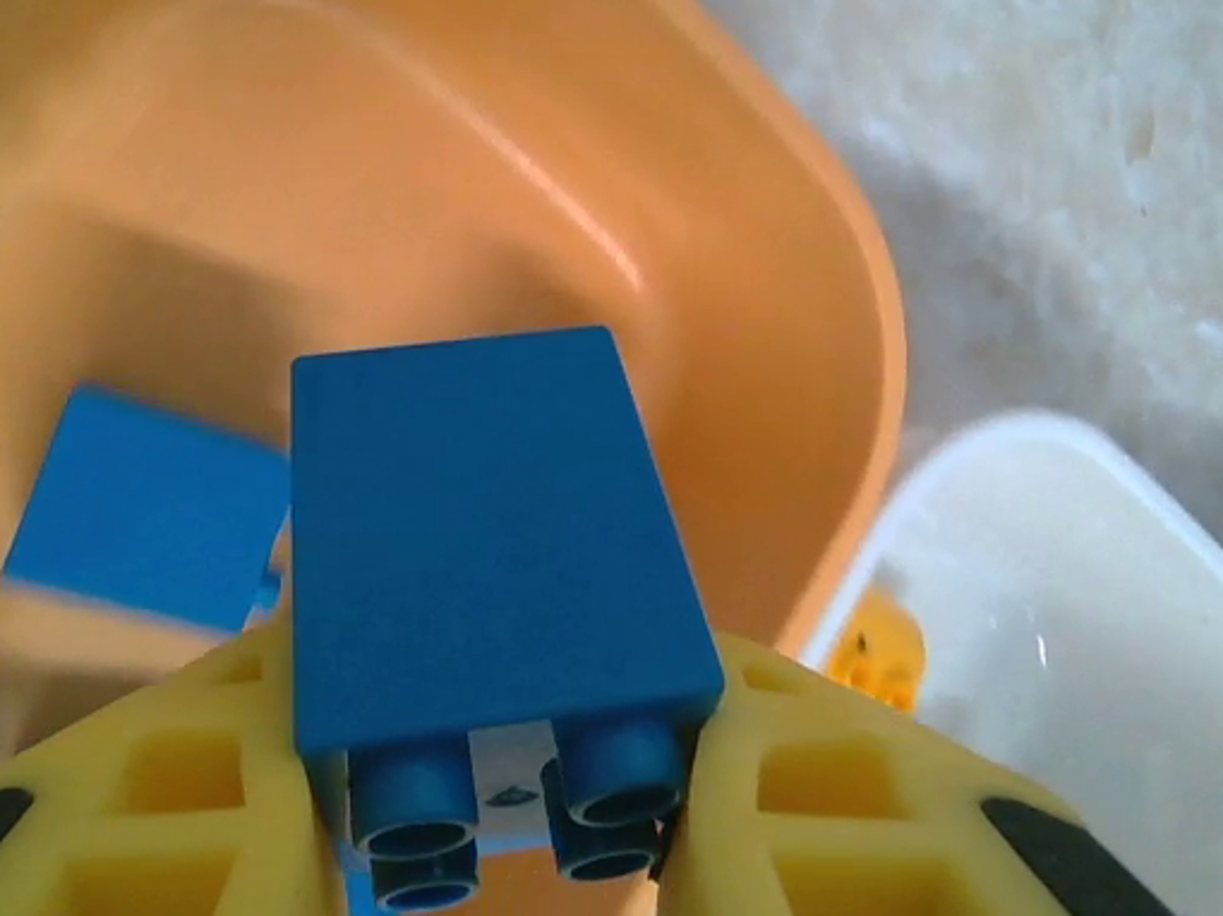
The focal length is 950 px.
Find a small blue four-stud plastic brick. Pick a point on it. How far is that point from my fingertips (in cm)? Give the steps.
Where the fingertips would meet: pixel (503, 692), depth ≈ 9.4 cm
Small blue four-stud plastic brick: pixel (507, 689), depth ≈ 6.3 cm
Forward = object depth - fingertip depth = 6.3 - 9.4 = -3.1 cm
Right of the fingertips ≈ 0.0 cm
Down from the fingertips ≈ -1.1 cm
Straight-line distance = sqrt(forward^2 + right^2 + down^2) = sqrt((-3.1)^2 + 0.0^2 + (-1.1)^2) = 3.3 cm
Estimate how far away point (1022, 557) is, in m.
0.26
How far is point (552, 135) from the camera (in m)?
0.19
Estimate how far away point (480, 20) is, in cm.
17.0
